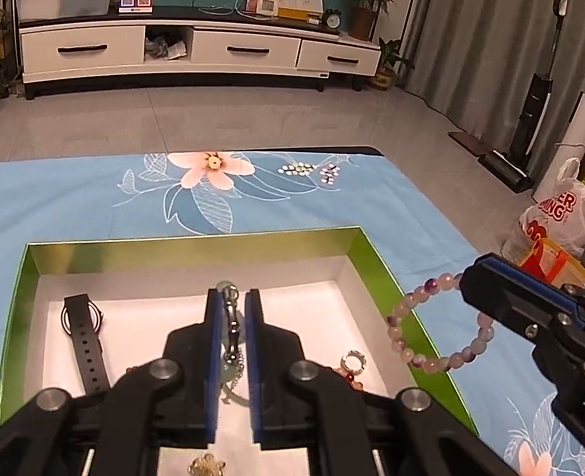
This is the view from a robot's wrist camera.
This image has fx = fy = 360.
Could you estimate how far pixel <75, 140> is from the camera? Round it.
From where the picture was taken, pixel <75, 140> is about 118 centimetres away.
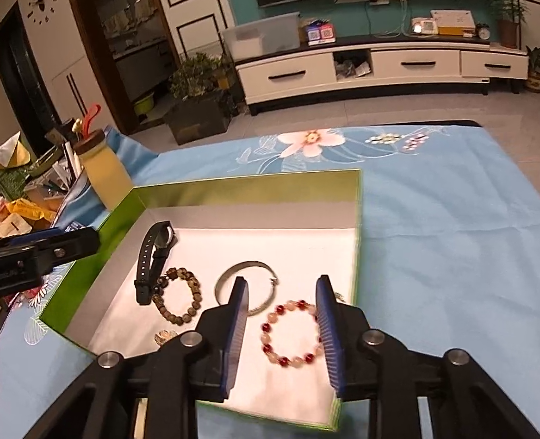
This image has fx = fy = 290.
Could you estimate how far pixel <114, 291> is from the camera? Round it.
From where the picture was taken, pixel <114, 291> is about 30 centimetres away.
